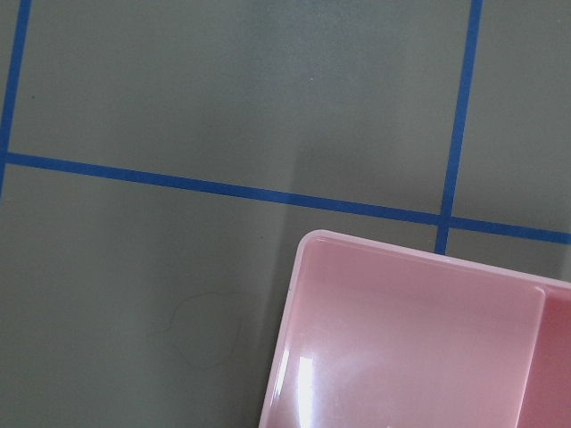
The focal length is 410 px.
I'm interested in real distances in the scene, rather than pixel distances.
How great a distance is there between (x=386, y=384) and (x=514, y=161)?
0.233m

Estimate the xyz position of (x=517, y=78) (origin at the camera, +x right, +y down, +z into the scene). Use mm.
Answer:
(210, -122, 374)

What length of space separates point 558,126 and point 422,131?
124mm

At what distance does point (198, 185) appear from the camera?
14.67 inches

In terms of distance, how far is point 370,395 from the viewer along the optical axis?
372 millimetres

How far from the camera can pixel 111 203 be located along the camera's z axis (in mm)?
372

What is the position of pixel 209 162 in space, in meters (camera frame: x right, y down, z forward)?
(-0.070, -0.045, 0.372)

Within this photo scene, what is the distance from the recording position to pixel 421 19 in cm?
37.3

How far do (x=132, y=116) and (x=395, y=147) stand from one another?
0.239 metres

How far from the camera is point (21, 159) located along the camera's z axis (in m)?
0.371

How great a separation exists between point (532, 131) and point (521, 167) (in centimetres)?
3.4

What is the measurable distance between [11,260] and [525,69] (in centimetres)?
49.8

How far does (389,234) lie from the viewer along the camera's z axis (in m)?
0.374

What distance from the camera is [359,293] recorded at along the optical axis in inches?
14.61

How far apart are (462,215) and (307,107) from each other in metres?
0.171

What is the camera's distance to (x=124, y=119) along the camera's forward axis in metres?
0.371

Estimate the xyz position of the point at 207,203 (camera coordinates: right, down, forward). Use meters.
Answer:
(-0.072, -0.008, 0.373)

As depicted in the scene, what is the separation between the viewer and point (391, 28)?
37.3 centimetres
